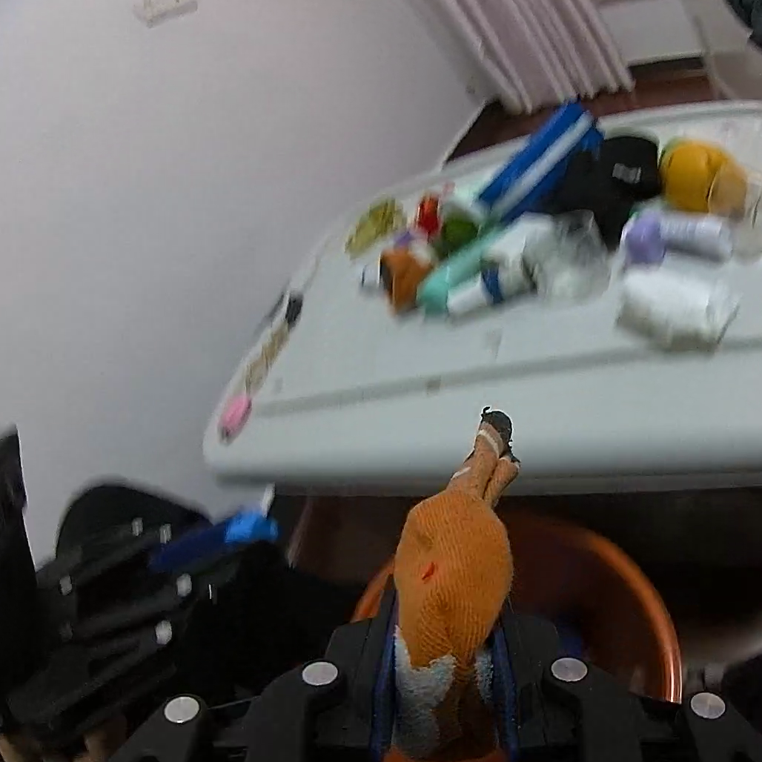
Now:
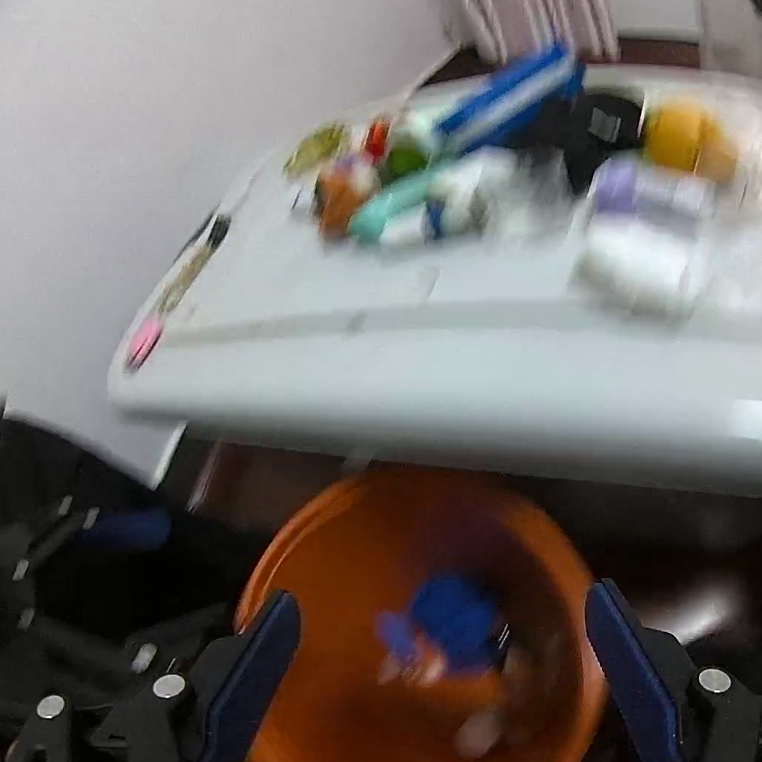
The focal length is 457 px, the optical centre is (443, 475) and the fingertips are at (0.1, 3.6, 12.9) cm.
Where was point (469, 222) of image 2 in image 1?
[522, 283]
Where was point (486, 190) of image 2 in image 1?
[532, 253]
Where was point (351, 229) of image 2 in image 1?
[419, 300]
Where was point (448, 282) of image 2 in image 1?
[511, 340]
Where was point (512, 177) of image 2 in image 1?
[552, 239]
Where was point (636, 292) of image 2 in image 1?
[671, 327]
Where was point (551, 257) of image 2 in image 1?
[597, 307]
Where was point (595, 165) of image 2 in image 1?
[623, 220]
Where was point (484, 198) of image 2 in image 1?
[531, 260]
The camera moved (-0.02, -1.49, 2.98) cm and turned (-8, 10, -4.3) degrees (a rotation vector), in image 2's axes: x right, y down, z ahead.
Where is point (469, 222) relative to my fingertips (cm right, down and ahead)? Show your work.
Match in image 1: (522, 283)
Lens distortion: too large to triangulate
Estimated depth ≈ 24.3 cm
Right of the camera ≈ 1.6 cm
Down from the camera ≈ -15.2 cm
From the fingertips = (right, down, depth) - fingertips = (1.6, -15.2, 24.3) - (0.1, 3.6, 12.9) = (1.5, -18.8, 11.4) cm
If I closed now, would that point be between the fingertips? no
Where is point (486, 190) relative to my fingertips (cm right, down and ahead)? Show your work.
Match in image 1: (532, 253)
Lens distortion: too large to triangulate
Estimated depth ≈ 24.6 cm
Right of the camera ≈ 2.7 cm
Down from the camera ≈ -18.0 cm
From the fingertips = (right, down, depth) - fingertips = (2.7, -18.0, 24.6) - (0.1, 3.6, 12.9) = (2.6, -21.6, 11.7) cm
If I closed now, would that point be between the fingertips? no
